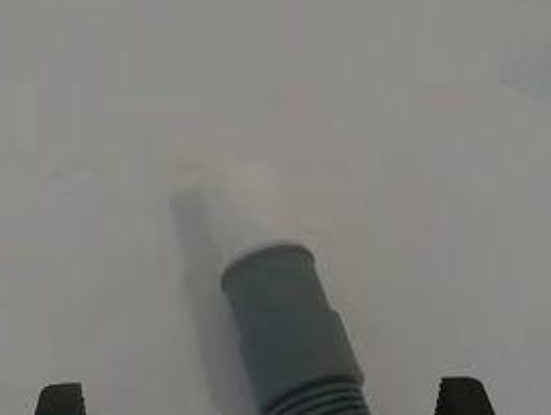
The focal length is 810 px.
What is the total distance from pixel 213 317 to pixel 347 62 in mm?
94

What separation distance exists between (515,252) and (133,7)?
0.473 ft

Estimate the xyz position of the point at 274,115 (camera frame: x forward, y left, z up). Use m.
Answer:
(0.251, 0.001, 0.027)

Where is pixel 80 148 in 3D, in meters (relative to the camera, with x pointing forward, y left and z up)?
(0.245, 0.059, 0.018)

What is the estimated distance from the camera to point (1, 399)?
0.672 feet

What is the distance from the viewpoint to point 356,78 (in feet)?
0.84

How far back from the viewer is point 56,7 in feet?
0.89

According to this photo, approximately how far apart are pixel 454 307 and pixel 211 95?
3.90 inches

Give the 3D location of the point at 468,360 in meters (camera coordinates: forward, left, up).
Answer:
(0.211, -0.051, -0.041)

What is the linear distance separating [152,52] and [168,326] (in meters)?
0.09

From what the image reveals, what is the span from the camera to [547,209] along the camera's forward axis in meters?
0.24

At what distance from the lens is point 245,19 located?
0.883ft

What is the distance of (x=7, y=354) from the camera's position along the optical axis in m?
0.21

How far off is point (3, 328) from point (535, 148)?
164mm

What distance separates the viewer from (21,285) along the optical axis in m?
0.22

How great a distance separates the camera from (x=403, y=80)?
0.844 ft

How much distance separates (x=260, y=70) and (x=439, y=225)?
0.247ft

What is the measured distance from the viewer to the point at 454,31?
0.882 ft
